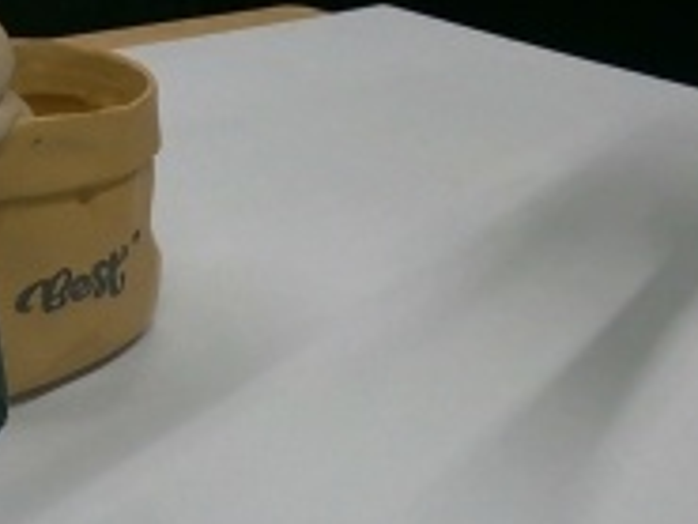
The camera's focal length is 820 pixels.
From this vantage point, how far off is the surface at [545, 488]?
21.4 cm.

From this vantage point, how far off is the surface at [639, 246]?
35.8 cm.

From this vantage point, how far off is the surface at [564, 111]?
52.6 cm.

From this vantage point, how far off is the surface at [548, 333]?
28.5 cm.

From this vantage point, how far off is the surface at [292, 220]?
34.0 cm.

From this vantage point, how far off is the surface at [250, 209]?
34.5 cm.

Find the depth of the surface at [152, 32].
63.4 cm.

